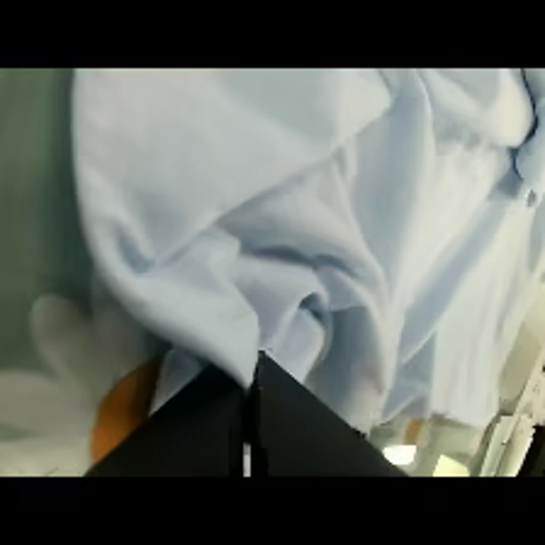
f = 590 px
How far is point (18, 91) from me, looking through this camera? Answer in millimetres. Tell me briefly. Around 120 millimetres.
